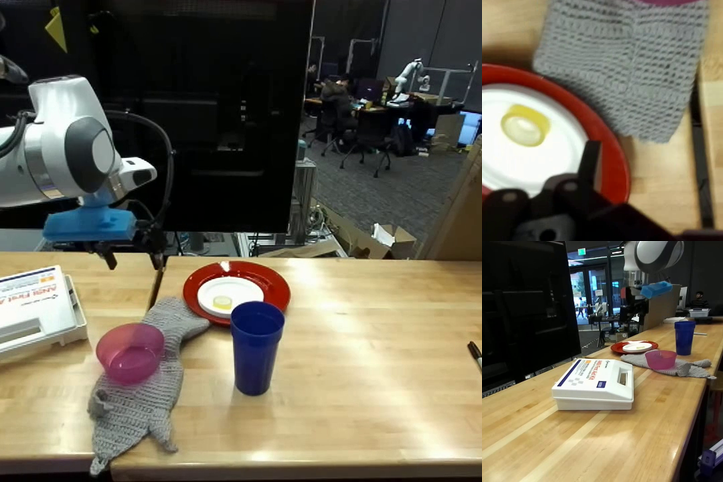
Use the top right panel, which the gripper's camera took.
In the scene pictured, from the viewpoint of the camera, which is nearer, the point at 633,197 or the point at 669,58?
the point at 669,58

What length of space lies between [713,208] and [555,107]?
22.1 centimetres

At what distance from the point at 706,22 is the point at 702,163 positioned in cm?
15.7

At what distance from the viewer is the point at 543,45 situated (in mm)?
273

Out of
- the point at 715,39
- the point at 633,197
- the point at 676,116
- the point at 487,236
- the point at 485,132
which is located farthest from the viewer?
the point at 633,197

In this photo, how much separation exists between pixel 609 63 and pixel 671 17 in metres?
0.064

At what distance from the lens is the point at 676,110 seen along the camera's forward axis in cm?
30.6

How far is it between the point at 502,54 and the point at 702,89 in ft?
0.627

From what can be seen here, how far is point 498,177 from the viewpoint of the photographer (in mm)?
386

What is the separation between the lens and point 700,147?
341 millimetres

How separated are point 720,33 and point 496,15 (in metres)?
0.195

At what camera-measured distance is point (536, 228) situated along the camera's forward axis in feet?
0.366

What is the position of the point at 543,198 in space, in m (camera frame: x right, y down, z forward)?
(-0.020, 0.027, 0.117)

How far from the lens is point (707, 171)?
0.357 meters

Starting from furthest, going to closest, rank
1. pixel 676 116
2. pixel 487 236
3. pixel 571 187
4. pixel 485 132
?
pixel 485 132 > pixel 676 116 > pixel 571 187 > pixel 487 236

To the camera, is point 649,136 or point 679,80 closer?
point 679,80

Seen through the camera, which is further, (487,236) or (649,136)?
(649,136)

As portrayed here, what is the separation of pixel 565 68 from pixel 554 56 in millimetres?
18

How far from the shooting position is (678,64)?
281 millimetres

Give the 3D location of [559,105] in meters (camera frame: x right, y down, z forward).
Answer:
(-0.039, -0.014, 0.309)

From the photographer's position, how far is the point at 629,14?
25.6 centimetres

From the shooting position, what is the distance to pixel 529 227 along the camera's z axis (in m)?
0.109

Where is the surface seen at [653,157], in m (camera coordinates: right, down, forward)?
(0.054, 0.040, 0.350)
